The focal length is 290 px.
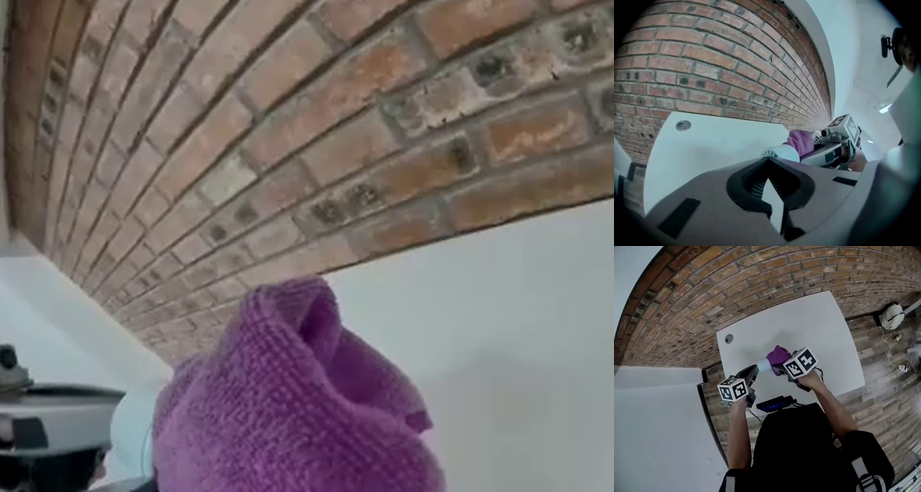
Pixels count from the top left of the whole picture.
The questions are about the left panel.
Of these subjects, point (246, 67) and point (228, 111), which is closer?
point (246, 67)

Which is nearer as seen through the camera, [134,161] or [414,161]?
[414,161]

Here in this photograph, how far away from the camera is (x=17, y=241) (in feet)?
2.650

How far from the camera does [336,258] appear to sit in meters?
0.463

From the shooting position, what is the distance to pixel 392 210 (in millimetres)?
391

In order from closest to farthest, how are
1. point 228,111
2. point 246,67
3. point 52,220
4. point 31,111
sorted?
point 246,67 → point 228,111 → point 31,111 → point 52,220

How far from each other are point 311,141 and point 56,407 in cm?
37.1

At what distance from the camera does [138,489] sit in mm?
60

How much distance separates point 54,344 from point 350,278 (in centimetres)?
113.1

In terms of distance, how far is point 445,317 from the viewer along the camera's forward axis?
0.980 ft

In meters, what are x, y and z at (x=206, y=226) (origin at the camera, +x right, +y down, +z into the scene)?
(-0.175, -0.041, 0.510)

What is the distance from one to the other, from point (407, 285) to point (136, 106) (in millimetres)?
454

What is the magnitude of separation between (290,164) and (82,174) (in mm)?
464

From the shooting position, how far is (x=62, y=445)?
0.085m

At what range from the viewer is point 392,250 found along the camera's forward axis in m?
0.423

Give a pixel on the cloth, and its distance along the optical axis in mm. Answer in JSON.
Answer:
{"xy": [290, 442], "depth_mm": 61}

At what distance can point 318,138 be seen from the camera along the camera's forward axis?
0.368 metres

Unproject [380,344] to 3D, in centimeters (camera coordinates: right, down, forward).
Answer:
(8.4, 10.2, 31.8)
